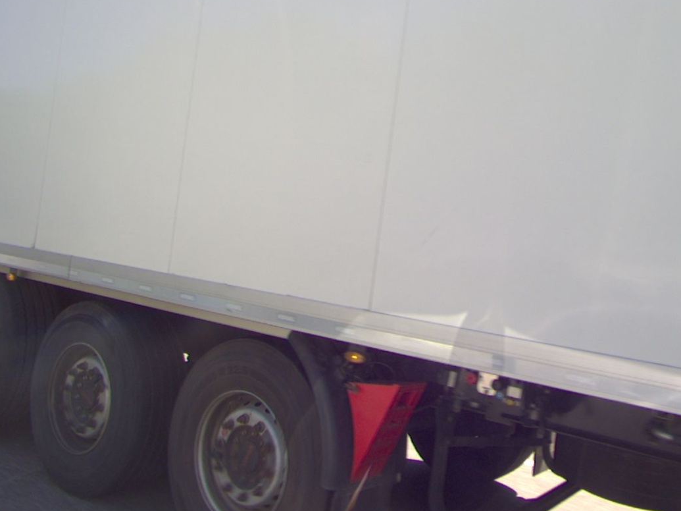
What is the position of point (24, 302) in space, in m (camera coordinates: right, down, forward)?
(-1.88, 0.28, 4.35)

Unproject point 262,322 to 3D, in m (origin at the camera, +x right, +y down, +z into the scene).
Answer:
(-0.31, 0.27, 2.83)

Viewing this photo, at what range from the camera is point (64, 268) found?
387cm

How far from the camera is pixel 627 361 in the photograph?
185 cm

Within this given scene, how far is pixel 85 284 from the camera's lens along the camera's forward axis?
370 cm

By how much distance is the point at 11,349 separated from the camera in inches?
172

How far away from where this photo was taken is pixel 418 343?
7.76 feet

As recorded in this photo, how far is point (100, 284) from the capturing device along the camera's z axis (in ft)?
11.9

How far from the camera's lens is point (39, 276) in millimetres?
4008

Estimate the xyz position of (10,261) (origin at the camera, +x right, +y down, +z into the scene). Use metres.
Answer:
(-1.91, 0.04, 4.24)

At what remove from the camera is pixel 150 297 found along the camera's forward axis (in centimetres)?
333

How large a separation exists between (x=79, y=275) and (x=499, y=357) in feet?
8.36

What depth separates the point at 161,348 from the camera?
3.61 m
